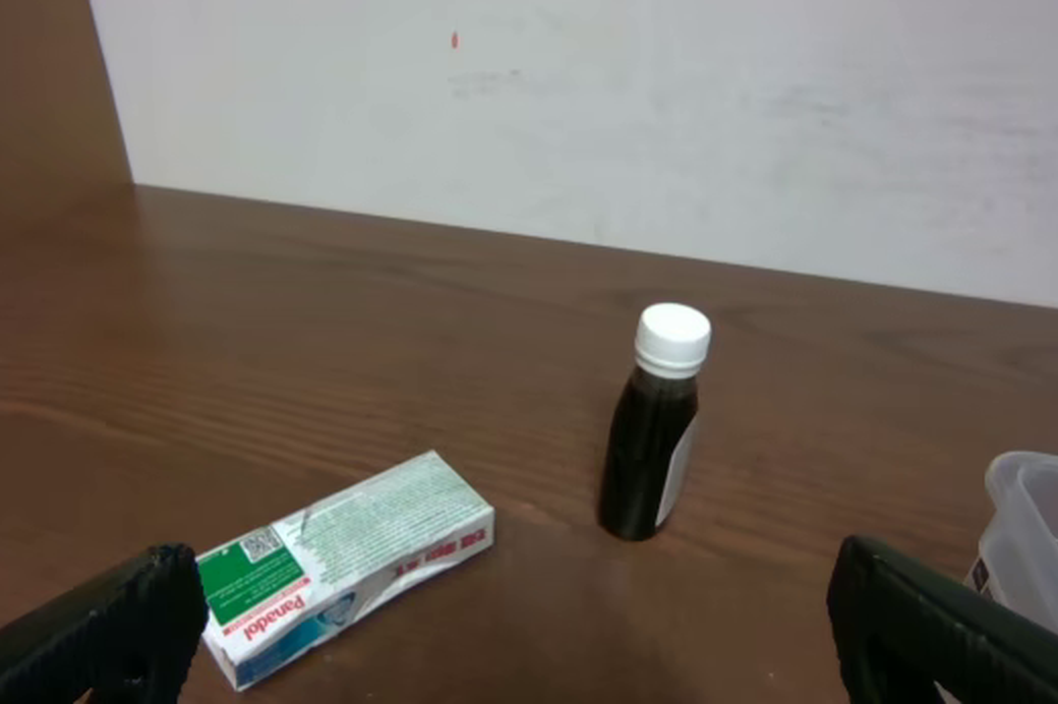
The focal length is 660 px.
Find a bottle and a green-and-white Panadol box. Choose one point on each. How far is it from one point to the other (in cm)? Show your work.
Bottle: pixel (652, 430), depth ≈ 28.7 cm
Green-and-white Panadol box: pixel (308, 572), depth ≈ 25.6 cm
Gap in the image plane ≈ 15.0 cm
Depth gap = 28.7 − 25.6 = 3.1 cm
Total distance = √(gap in the image plane² + depth gap²) = √(15.0² + 3.1²) = 15.3 cm
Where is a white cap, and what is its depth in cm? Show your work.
Position in the image: (674, 326)
Edge pixels: (663, 377), (681, 306)
Span in the image = √((681 − 663)² + (377 − 306)²) = 73 px
Real span ≈ 3.1 cm
Depth = focal length × real span ÷ span in the image = 660 × 3.1 ÷ 73 = 28.0 cm
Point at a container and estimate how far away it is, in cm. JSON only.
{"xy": [1046, 550], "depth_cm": 19.1}
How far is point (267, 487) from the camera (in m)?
0.338
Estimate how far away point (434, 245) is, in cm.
60.3
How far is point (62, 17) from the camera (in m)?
0.586
